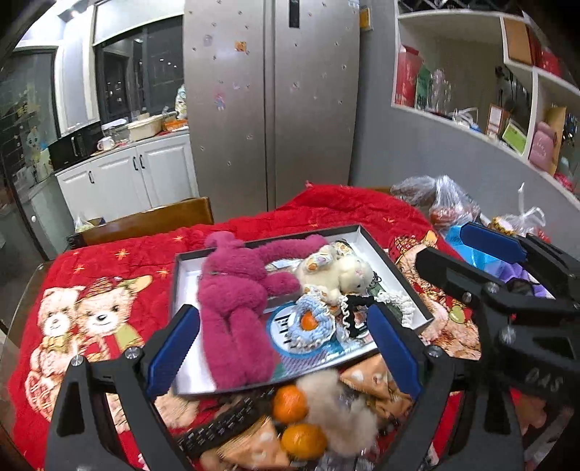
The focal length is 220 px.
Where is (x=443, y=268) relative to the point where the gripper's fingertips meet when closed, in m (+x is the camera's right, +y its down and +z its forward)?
(0.083, -0.021, -0.036)

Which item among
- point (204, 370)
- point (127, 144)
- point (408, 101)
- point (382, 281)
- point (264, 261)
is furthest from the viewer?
point (127, 144)

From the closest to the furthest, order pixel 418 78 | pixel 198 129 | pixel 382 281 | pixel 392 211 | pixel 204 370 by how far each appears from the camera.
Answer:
pixel 204 370
pixel 382 281
pixel 392 211
pixel 418 78
pixel 198 129

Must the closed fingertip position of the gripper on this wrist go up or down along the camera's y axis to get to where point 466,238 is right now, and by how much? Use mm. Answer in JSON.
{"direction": "up", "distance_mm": 38}

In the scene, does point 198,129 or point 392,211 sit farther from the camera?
point 198,129

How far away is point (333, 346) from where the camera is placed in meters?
0.242

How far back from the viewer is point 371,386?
167 millimetres

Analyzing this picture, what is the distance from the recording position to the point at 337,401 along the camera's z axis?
0.158 meters

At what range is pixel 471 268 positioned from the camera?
0.263ft

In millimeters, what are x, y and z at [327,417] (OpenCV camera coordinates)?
(37, 150, 145)

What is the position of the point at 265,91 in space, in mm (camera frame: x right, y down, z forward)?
(-95, -739, 905)

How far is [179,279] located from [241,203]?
3.345ft

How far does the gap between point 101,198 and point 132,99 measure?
0.920 meters

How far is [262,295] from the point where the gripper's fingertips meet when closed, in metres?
0.114

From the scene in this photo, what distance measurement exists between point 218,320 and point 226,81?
1063mm

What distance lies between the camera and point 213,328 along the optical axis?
210mm

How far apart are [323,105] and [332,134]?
6.88 inches

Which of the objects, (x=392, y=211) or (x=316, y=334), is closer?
(x=316, y=334)

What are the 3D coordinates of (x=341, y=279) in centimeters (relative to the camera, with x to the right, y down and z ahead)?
(7.3, 4.8, 27.8)

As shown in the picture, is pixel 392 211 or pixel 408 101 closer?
pixel 392 211

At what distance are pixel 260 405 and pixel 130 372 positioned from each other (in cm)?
15.0

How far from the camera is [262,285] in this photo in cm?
25.7

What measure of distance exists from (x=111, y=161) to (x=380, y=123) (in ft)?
5.873

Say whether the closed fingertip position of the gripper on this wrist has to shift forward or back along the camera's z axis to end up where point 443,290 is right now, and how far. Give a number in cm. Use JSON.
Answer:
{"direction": "back", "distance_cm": 4.2}

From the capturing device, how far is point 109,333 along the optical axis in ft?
0.766

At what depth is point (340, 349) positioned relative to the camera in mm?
238

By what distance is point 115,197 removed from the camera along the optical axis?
1366mm
